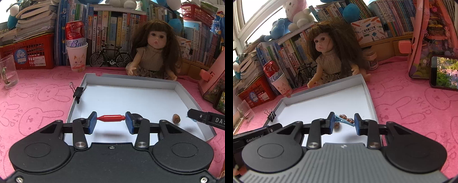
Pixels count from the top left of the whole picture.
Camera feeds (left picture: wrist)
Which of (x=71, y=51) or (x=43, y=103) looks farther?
(x=71, y=51)

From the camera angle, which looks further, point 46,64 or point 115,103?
point 46,64

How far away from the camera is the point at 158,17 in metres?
0.36

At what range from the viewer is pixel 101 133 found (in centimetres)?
17.2

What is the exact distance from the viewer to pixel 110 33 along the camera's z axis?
0.39 meters

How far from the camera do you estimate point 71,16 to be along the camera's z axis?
11.95 inches

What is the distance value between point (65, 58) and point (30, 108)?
0.860 ft

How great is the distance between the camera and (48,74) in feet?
1.11

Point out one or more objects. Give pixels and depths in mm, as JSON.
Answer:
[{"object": "red crate", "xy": [28, 55], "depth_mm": 341}, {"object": "can", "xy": [75, 34], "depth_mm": 284}, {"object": "black binder clip", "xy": [78, 92], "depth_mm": 208}, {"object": "doll", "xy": [153, 53], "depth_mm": 322}, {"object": "shallow white tray", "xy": [126, 81], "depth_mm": 299}, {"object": "model bicycle", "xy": [109, 56], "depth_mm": 415}]

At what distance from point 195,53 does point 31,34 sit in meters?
0.75

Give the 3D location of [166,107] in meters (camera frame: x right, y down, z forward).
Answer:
(0.143, 0.049, 0.244)

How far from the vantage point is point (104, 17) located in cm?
34.2

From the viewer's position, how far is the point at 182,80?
41.0 centimetres

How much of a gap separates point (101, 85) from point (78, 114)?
0.13 metres

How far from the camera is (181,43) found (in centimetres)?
36.6

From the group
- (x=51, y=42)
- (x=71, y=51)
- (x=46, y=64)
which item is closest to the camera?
(x=71, y=51)

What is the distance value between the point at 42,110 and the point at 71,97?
0.273ft

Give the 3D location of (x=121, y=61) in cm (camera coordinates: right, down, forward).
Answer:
(3.9, -11.0, 41.4)
